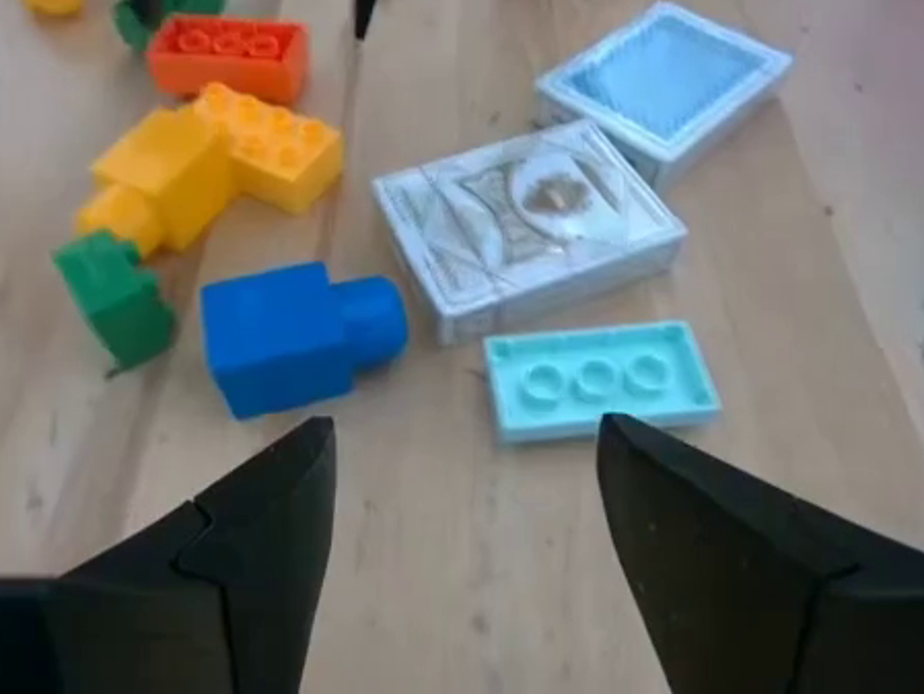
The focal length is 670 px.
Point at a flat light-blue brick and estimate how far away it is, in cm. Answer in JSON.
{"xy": [593, 382], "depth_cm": 20.2}
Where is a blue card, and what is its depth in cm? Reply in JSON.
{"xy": [667, 77], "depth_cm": 27.0}
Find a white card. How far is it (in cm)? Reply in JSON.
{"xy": [531, 213], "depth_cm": 22.9}
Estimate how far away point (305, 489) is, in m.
0.083
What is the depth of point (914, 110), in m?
0.282
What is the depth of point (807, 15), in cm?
32.5
